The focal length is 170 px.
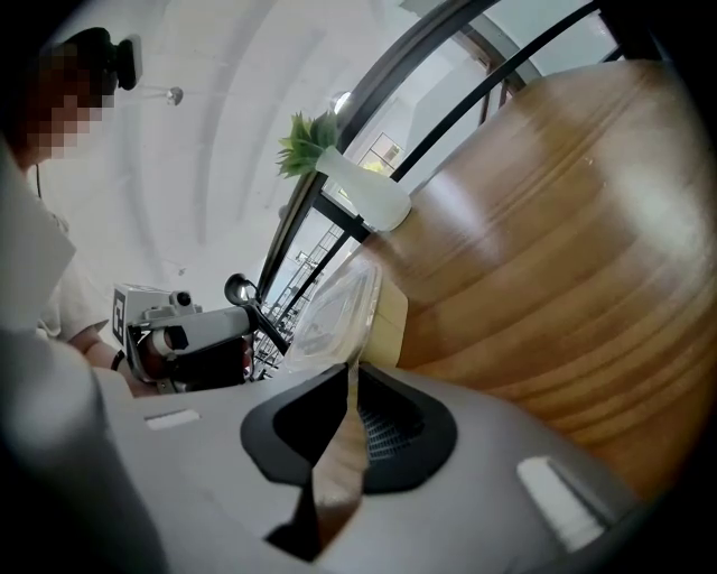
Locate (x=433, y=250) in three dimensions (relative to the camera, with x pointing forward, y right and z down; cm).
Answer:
(19.0, 9.2, -3.8)

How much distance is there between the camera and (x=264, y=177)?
4.44m

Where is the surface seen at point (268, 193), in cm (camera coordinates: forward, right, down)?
(519.2, -305.2, -311.5)

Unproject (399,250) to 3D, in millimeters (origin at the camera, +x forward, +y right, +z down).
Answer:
(269, 72, -51)

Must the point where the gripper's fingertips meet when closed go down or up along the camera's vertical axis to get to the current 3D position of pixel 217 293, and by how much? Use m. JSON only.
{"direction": "down", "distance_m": 0.312}

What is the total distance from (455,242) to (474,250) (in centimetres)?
3.1

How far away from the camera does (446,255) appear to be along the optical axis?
0.17m

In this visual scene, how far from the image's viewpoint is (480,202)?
0.507 ft

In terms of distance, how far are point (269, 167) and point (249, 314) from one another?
5961mm

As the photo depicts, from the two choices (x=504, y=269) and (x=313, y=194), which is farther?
(x=313, y=194)

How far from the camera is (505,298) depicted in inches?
3.47

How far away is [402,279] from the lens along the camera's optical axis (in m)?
0.21

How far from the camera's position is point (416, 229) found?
25.7 cm

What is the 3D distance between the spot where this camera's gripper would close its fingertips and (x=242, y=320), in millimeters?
85

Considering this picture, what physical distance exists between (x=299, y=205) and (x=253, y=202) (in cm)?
588.7

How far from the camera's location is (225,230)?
15.209 ft

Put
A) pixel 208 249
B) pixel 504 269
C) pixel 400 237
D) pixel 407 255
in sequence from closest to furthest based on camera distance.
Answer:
pixel 504 269 < pixel 407 255 < pixel 400 237 < pixel 208 249

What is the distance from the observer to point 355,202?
32.5 centimetres

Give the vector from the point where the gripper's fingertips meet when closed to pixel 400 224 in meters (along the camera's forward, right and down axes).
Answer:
(0.222, 0.099, -0.169)

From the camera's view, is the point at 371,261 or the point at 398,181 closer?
the point at 371,261

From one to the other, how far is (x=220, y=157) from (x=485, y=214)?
4.61m

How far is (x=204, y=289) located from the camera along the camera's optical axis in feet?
14.04

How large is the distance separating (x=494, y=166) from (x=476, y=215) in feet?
0.30

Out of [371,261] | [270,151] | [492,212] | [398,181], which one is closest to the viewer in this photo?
[492,212]

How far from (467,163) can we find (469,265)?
224 millimetres

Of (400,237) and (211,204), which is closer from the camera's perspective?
(400,237)

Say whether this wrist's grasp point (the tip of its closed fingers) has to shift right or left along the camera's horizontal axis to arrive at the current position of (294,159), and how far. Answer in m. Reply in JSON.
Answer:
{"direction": "left", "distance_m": 0.107}
